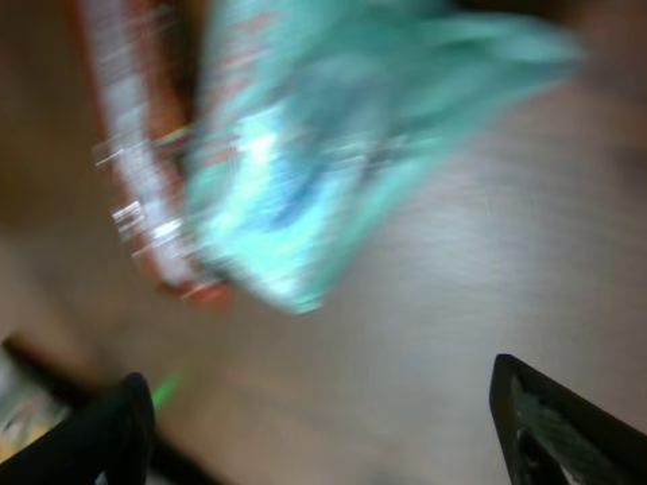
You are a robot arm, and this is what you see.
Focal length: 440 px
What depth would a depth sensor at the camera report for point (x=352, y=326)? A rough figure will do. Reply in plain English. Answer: Looking through the camera, point (x=352, y=326) is about 8 inches away.
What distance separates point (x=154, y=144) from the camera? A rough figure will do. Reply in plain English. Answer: The depth of point (x=154, y=144) is 6 inches.
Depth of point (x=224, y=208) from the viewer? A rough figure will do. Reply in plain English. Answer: Looking through the camera, point (x=224, y=208) is about 5 inches away.
